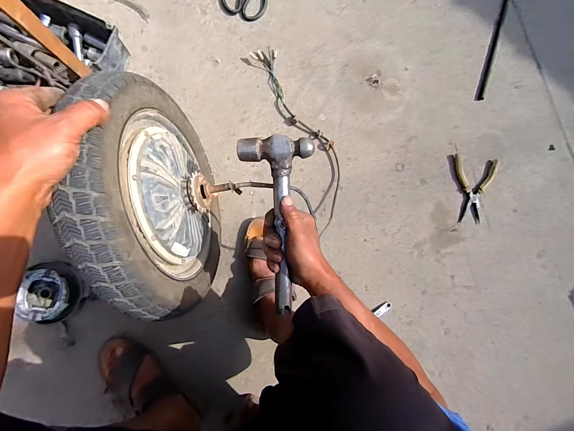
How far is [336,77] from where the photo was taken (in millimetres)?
640

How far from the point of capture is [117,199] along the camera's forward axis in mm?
289

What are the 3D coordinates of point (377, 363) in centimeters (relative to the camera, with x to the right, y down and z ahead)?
(6.5, 10.7, 19.7)

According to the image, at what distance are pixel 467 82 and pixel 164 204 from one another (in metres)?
0.711

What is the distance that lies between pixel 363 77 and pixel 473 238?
45.6 centimetres

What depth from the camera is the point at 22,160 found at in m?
0.219

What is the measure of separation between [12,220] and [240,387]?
0.561 metres

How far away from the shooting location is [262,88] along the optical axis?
61.6 cm

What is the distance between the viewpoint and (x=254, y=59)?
60.6 centimetres

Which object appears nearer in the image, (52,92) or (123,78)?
(52,92)

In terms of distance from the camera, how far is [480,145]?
0.630 metres

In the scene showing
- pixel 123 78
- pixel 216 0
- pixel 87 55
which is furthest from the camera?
pixel 216 0

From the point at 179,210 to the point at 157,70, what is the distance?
1.224 feet

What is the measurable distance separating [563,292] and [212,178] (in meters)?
0.832

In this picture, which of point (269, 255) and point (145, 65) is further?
point (145, 65)

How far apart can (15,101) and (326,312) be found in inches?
13.06

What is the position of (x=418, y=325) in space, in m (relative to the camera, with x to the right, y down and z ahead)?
(0.317, 0.265, 0.654)

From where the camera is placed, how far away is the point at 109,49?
19.69 inches

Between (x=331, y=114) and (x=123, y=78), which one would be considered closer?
(x=123, y=78)

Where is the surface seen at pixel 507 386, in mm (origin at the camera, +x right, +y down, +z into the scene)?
(540, 418, 667)

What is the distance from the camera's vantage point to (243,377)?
62.0 cm

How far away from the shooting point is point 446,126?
2.119ft

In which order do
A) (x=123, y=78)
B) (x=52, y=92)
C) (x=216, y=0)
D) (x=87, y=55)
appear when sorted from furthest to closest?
(x=216, y=0), (x=87, y=55), (x=123, y=78), (x=52, y=92)
